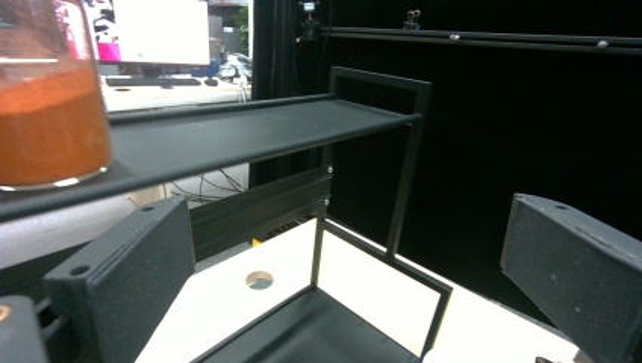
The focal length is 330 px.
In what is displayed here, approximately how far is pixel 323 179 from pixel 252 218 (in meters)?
0.119

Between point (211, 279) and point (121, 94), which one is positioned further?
point (121, 94)

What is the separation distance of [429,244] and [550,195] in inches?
17.27

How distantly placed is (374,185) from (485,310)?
863 mm

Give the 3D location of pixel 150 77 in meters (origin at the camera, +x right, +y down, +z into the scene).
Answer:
(-0.877, -0.537, 1.698)

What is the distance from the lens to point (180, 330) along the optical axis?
442 mm

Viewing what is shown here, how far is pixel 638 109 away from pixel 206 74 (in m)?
1.836

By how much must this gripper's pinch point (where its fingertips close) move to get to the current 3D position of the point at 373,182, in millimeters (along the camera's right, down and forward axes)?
(213, -1, 1250)

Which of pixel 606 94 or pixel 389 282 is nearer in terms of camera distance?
pixel 389 282

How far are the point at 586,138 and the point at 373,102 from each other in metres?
0.681

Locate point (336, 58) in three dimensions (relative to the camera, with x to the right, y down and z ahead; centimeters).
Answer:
(7.3, -50.4, 134.3)

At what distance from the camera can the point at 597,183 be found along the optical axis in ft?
2.920

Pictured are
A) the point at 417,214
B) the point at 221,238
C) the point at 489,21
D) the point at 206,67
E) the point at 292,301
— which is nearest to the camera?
the point at 221,238

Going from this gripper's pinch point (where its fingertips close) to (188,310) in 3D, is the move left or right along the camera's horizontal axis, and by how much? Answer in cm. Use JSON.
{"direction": "left", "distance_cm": 20.1}

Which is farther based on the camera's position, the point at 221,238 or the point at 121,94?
the point at 121,94

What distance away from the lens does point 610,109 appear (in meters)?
0.842

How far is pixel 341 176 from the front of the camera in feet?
4.802

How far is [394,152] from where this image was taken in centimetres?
127.1

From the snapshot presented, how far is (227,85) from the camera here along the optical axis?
175.1cm

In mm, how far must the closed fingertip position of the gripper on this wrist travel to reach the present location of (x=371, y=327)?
409

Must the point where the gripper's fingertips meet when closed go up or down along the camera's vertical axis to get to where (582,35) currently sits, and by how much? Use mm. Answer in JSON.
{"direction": "up", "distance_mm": 386}

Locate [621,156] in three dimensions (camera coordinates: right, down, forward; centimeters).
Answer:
(78.7, -6.4, 84.7)

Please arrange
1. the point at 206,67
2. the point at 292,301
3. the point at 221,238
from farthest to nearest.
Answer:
the point at 206,67 → the point at 292,301 → the point at 221,238

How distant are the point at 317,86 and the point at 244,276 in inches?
39.74

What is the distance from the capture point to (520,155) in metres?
0.996

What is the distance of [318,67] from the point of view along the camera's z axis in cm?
135.6

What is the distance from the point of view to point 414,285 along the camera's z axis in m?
0.564
